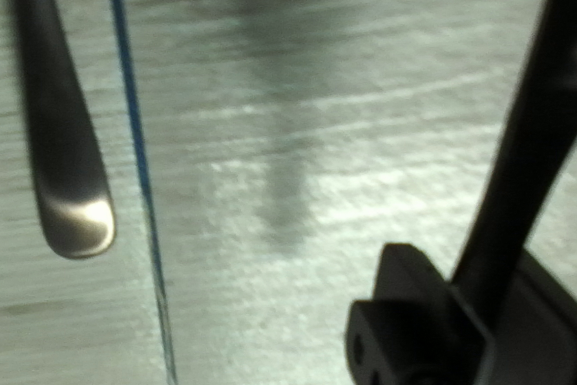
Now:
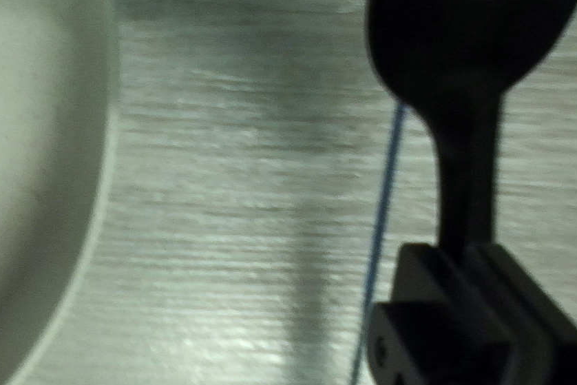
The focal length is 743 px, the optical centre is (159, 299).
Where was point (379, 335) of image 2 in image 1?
on the gripper
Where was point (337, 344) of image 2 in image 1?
moved
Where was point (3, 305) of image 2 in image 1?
out of view
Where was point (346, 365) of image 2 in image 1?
moved
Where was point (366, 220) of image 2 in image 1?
[117, 110]
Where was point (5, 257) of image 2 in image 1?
out of view
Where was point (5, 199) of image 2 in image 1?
out of view
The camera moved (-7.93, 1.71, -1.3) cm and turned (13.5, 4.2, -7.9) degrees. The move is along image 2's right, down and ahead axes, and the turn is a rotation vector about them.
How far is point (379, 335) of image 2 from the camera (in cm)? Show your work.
Same point in image 1: it moves with the camera, so can't triangulate
Depth ~ 13.5 cm
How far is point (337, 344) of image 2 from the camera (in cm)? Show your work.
Same point in image 1: it moved, so can't triangulate
Depth ~ 13.7 cm
